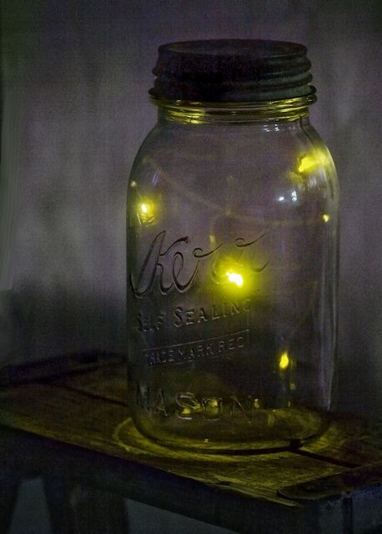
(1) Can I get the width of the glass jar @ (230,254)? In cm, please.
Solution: about 9.7 cm
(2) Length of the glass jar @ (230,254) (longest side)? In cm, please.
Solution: about 19.0 cm
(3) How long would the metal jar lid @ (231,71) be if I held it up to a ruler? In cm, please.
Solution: about 6.8 cm
